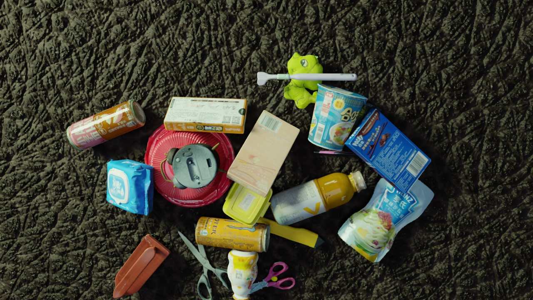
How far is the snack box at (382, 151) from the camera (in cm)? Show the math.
Opposite edges: (359, 124), (418, 178)
True span: about 15.1 cm
Span in the image = sqrt((418 - 359)^2 + (178 - 124)^2) = 80 px
Focal length: about 380 px
Distance = focal length * true span / span in the image = 380 * 15.1 / 80 = 71.7 cm
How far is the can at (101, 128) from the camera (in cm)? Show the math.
Opposite edges: (68, 140), (143, 109)
True span: about 16.3 cm
Span in the image = sqrt((143 - 68)^2 + (140 - 109)^2) = 81 px
Distance = focal length * true span / span in the image = 380 * 16.3 / 81 = 76.5 cm
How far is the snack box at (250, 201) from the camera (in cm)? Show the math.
Opposite edges: (225, 199), (267, 209)
True span: about 8.6 cm
Span in the image = sqrt((267 - 225)^2 + (209 - 199)^2) = 43 px
Distance = focal length * true span / span in the image = 380 * 8.6 / 43 = 76.0 cm
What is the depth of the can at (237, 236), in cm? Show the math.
Opposite edges: (195, 230), (269, 239)
True span: about 15.3 cm
Span in the image = sqrt((269 - 195)^2 + (239 - 230)^2) = 75 px
Distance = focal length * true span / span in the image = 380 * 15.3 / 75 = 77.5 cm
